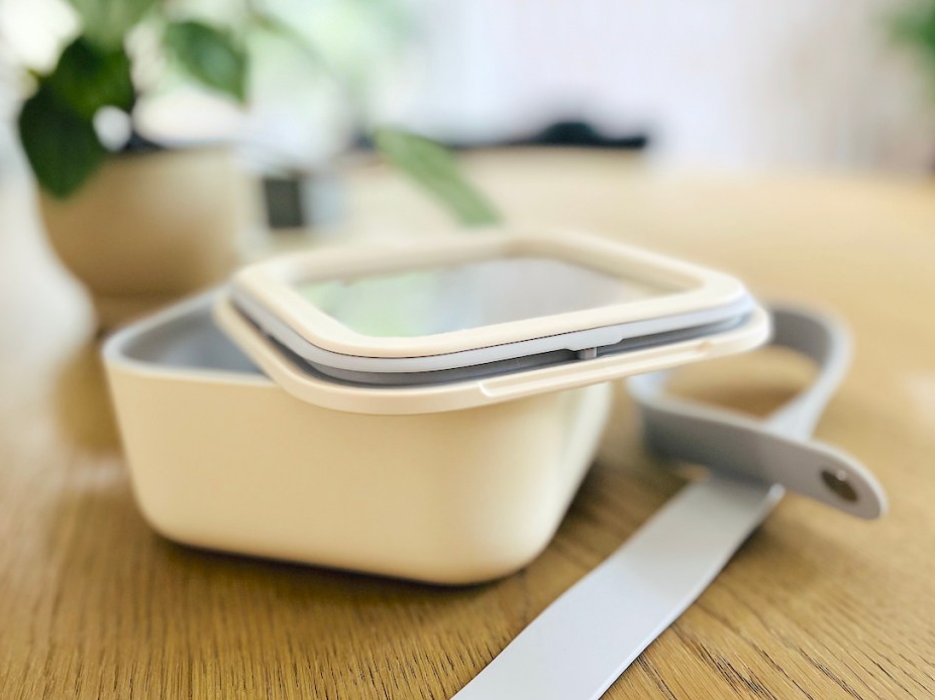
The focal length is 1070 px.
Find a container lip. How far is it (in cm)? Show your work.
Location: (475, 387)
Opposite edges: (264, 371), (768, 334)
Size in the image = sqrt((768 - 264)^2 + (371 - 334)^2) = 505 px
Real size: about 13.0 cm
Distance from the camera = focal length * real size / size in the image = 1070 * 13.0 / 505 = 27.5 cm
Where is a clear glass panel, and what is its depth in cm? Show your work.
Location: (470, 295)
Opposite edges: (305, 298), (671, 288)
Size in the image = sqrt((671 - 305)^2 + (298 - 288)^2) = 366 px
Real size: about 11.3 cm
Distance from the camera = focal length * real size / size in the image = 1070 * 11.3 / 366 = 33.0 cm
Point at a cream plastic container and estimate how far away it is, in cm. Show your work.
Location: (379, 432)
Opposite edges: (130, 458), (766, 334)
Size in the image = sqrt((766 - 130)^2 + (458 - 334)^2) = 648 px
Real size: about 17.9 cm
Distance from the camera = focal length * real size / size in the image = 1070 * 17.9 / 648 = 29.6 cm
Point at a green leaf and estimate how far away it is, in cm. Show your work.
Location: (436, 175)
Opposite edges: (380, 128), (495, 223)
Size in the image = sqrt((495 - 380)^2 + (223 - 128)^2) = 149 px
Real size: about 6.2 cm
Distance from the camera = focal length * real size / size in the image = 1070 * 6.2 / 149 = 44.5 cm
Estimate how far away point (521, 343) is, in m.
0.272
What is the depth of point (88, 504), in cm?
36.1
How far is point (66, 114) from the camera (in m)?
0.428
